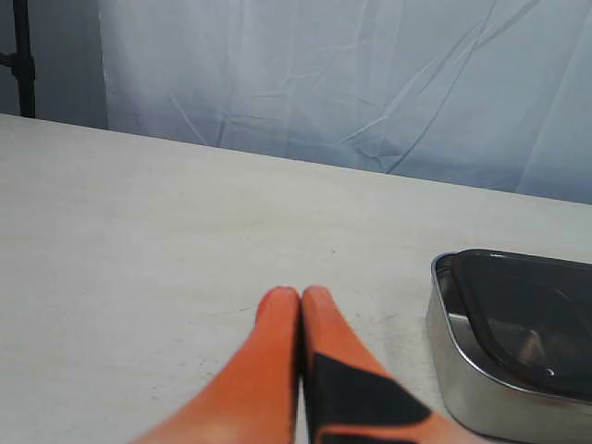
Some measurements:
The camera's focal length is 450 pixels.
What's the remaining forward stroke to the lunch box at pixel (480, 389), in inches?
Approximately 5.6 in
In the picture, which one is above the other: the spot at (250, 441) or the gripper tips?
The gripper tips
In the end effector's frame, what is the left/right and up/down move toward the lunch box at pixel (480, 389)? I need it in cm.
Right by 12.3 cm, then down by 15.4 cm
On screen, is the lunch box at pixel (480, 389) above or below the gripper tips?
Below
